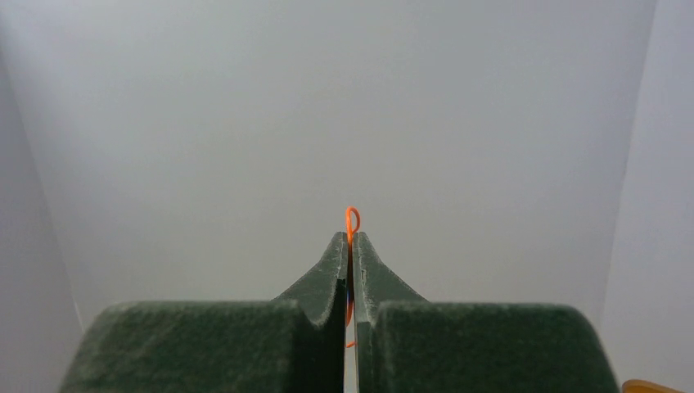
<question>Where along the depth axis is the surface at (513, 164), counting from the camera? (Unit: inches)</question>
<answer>The depth is 25 inches.</answer>
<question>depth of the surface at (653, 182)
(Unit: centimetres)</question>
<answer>Looks like 54 centimetres.</answer>
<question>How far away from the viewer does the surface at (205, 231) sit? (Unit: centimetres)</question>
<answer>About 76 centimetres from the camera.</answer>
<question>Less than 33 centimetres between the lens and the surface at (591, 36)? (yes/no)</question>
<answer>No</answer>
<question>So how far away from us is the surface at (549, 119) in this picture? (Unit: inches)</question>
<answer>Depth: 23 inches.</answer>
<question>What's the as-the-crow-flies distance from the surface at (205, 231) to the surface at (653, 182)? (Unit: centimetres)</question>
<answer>Looks like 82 centimetres.</answer>
